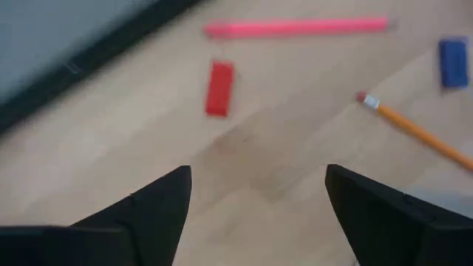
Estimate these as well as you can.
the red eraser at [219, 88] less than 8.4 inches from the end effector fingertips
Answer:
Yes
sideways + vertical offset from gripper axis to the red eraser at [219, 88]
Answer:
2.7 centimeters left, 2.1 centimeters up
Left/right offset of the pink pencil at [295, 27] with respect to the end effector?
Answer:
4.3 centimeters right
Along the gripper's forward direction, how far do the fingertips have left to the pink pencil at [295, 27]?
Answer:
14.8 centimeters
